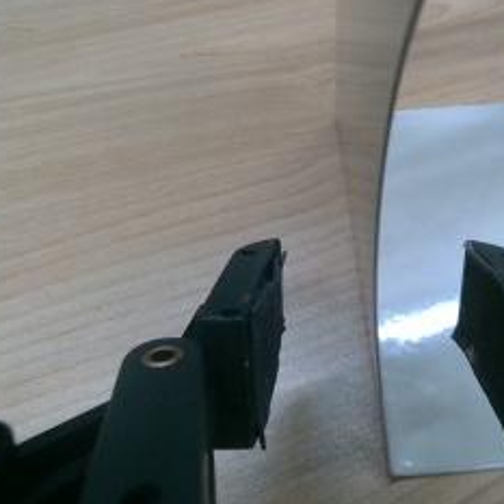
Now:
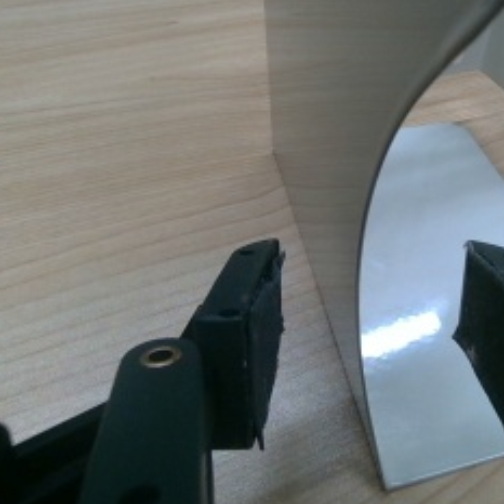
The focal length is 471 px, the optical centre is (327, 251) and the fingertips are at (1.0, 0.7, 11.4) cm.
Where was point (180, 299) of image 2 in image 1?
[205, 282]
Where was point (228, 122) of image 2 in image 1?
[258, 98]
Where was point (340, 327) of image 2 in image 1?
[370, 315]
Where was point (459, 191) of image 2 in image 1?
out of view
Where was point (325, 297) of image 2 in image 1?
[363, 280]
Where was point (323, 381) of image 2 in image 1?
[353, 371]
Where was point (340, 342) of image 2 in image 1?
[370, 330]
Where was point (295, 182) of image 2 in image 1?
[327, 161]
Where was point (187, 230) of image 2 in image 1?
[215, 210]
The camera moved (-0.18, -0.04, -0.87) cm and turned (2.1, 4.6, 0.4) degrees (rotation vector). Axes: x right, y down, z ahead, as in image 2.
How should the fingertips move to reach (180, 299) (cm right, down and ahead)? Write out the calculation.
In image 1: (205, 282)
Lens distortion: small
With the camera's turn undone = (205, 282) rotated by (-2.1, -4.6, -0.4) degrees = (164, 301)
Shift in x = 164 - 180 = -16 px
Pixels from centre = 164 - 327 = -163 px
Depth = (focal length × move right - pixels from centre × move ahead) / shift = (471 × (-0.18) - (-163) × (-0.87)) / (-16) = (-84.78 - 141.81) / (-16) = -226.59 / (-16) = 14.2 cm
Right of the camera = (x - centre x) × depth / focal length = (180 - 327) × 14.2 / 471 = -4.4 cm
Down from the camera = (y - centre y) × depth / focal length = (299 - 251) × 14.2 / 471 = 1.4 cm
From the fingertips = (right, down, depth) - fingertips = (-4.4, 1.4, 14.2) - (1.0, 0.7, 11.4) = (-5.4, 0.7, 2.8) cm
Would closing now pinch that exact spot? no
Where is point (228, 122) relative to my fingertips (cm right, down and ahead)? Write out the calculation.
In image 1: (258, 98)
Lens distortion: small
With the camera's turn undone = (258, 98) rotated by (-2.1, -4.6, -0.4) degrees = (219, 115)
Shift in x = 219 - 228 = -9 px, too small to triangulate
Estimated depth ≈ 20.7 cm
Right of the camera = (x - centre x) × depth / focal length = (228 - 327) × 20.7 / 471 = -4.4 cm
Down from the camera = (y - centre y) × depth / focal length = (122 - 251) × 20.7 / 471 = -5.7 cm
From the fingertips = (right, down, depth) - fingertips = (-4.4, -5.7, 20.7) - (1.0, 0.7, 11.4) = (-5.4, -6.4, 9.3) cm
Would closing now pinch that exact spot? no
